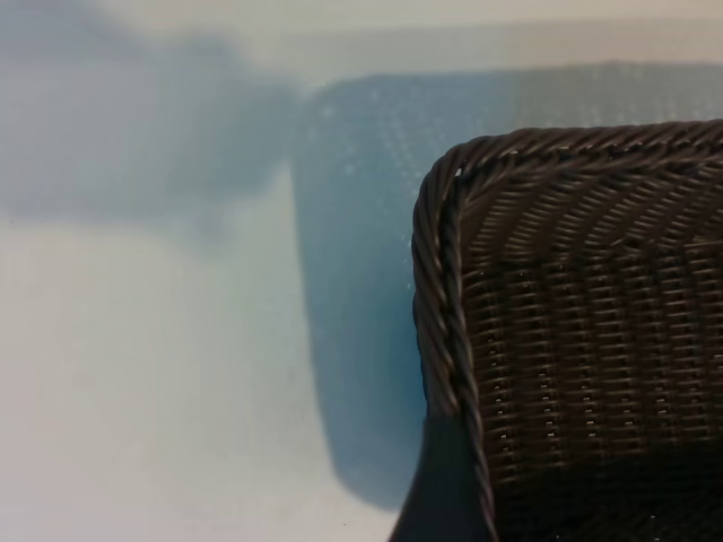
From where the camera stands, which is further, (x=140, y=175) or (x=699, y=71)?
(x=699, y=71)

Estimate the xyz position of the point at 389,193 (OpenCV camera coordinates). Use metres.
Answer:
(0.011, -0.034, 0.317)

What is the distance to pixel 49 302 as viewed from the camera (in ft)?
0.853

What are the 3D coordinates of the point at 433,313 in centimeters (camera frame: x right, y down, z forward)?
(2.5, 2.2, 22.8)

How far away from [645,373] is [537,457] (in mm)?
83

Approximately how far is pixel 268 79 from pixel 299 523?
0.222 m

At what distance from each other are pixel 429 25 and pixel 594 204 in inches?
5.59

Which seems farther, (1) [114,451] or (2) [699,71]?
(2) [699,71]

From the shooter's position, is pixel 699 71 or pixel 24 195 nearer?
pixel 24 195

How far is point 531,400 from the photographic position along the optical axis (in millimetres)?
318

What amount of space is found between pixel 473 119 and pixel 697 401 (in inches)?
8.25

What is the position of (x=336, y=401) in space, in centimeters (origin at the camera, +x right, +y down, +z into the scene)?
(-1.6, 7.3, 29.2)

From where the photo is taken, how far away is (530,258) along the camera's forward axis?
32.1 centimetres

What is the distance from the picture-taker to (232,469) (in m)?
0.273

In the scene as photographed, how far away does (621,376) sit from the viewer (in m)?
0.334

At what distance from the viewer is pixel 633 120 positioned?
374mm

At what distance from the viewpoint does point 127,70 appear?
0.285 metres

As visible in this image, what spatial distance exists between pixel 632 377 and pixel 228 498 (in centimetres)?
22.8

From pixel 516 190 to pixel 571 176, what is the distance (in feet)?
0.084

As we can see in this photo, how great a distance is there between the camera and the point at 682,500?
32.8 centimetres

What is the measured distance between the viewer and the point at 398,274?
1.023 feet
